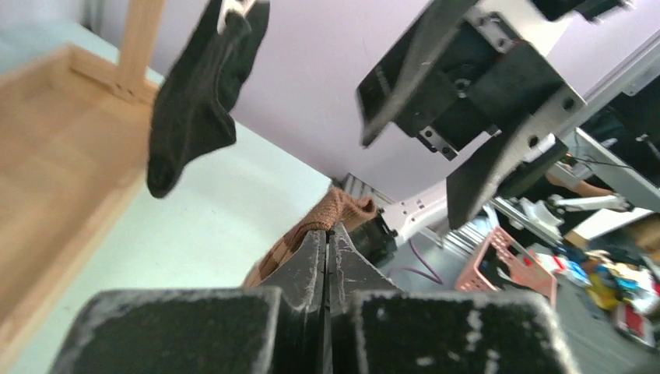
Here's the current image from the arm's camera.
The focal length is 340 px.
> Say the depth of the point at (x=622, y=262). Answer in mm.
3146 millimetres
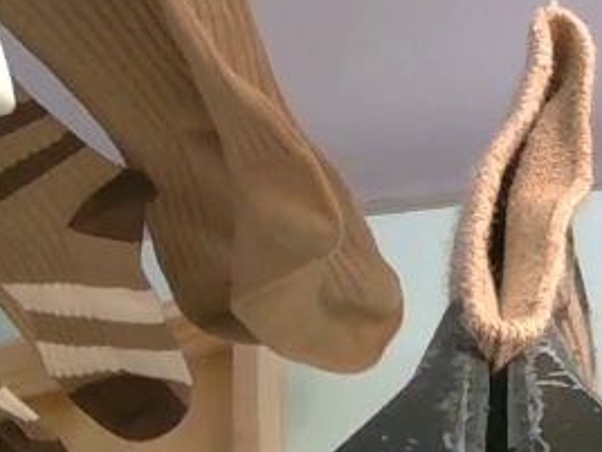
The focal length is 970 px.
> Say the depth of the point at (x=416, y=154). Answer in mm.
764 millimetres
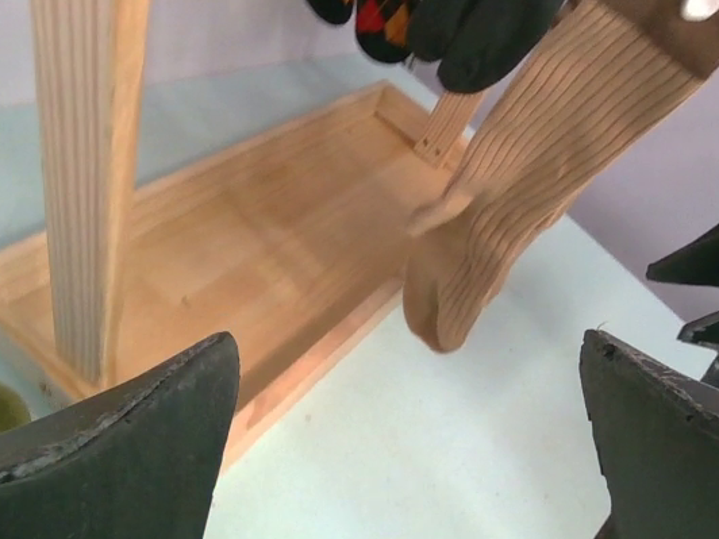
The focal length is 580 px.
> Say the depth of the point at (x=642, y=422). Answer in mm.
103 millimetres
